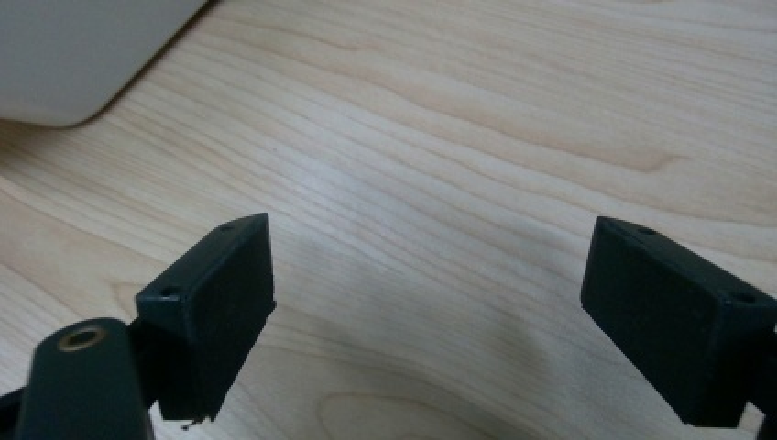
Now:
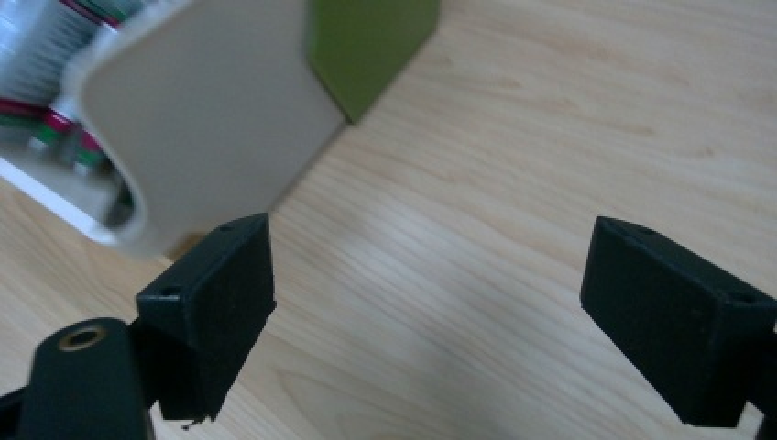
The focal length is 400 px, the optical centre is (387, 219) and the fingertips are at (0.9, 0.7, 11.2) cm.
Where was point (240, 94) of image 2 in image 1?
out of view
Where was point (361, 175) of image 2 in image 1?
[241, 50]
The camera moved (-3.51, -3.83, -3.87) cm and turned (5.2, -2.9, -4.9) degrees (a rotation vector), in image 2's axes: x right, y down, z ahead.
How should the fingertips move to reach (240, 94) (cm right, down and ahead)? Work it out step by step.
Same point in image 1: out of view, so can't triangulate
Depth ≈ 15.4 cm
Right of the camera = (x − centre x) × depth / focal length = (240 − 387) × 15.4 / 400 = -5.7 cm
Down from the camera = (y − centre y) × depth / focal length = (94 − 219) × 15.4 / 400 = -4.8 cm
Offset = (right, down, depth) − fingertips = (-5.7, -4.8, 15.4) − (0.9, 0.7, 11.2) = (-6.6, -5.5, 4.2) cm
Between the fingers? no
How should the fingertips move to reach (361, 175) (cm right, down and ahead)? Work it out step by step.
Same point in image 1: (241, 50)
Lens distortion: small
Corrected for the turn = (241, 50) rotated by (-5.2, 2.9, 4.9) degrees = (281, 83)
Parallax in y = 83 − 175 = -92 px
Pixels from centre = 83 − 219 = -136 px
Depth = (focal length × move down − pixels from centre × move ahead) / parallax = (400 × (-3.83) − (-136) × (-3.87)) / (-92) = (-1532 − 526.32) / (-92) = -2058.32 / (-92) = 22.4 cm
Right of the camera = (x − centre x) × depth / focal length = (361 − 387) × 22.4 / 400 = -1.5 cm
Down from the camera = (y − centre y) × depth / focal length = (175 − 219) × 22.4 / 400 = -2.5 cm
Offset = (right, down, depth) − fingertips = (-1.5, -2.5, 22.4) − (0.9, 0.7, 11.2) = (-2.4, -3.2, 11.2) cm
Between the fingers? no
